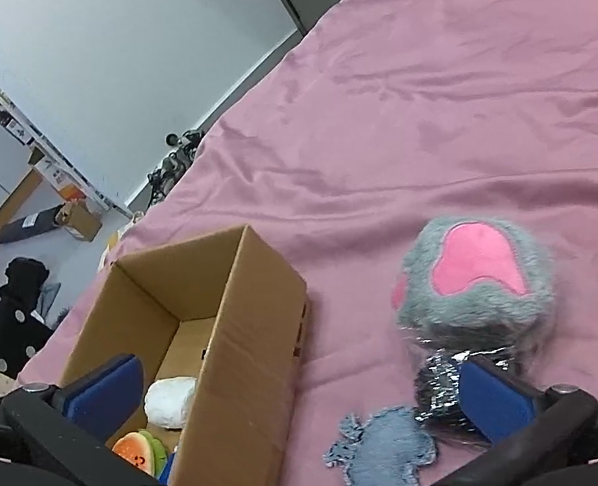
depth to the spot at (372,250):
38 cm
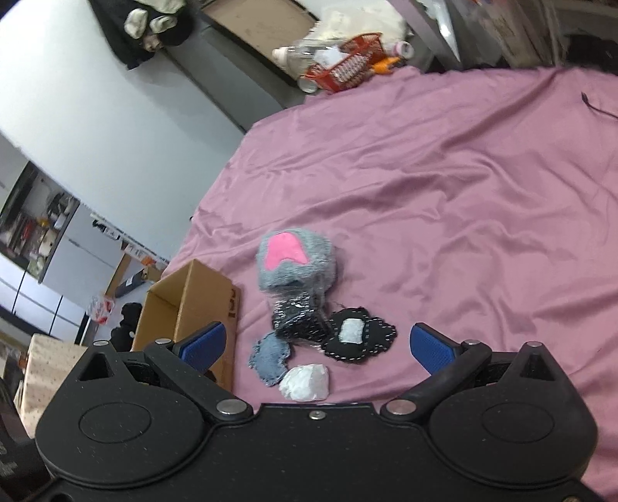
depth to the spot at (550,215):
21 cm
